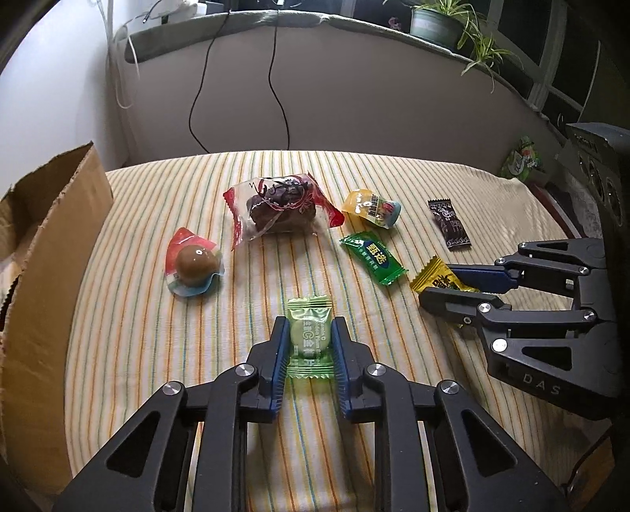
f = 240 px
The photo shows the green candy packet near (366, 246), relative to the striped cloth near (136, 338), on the right.
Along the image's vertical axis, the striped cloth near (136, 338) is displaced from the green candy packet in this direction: down.
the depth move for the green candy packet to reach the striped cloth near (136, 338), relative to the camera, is closer
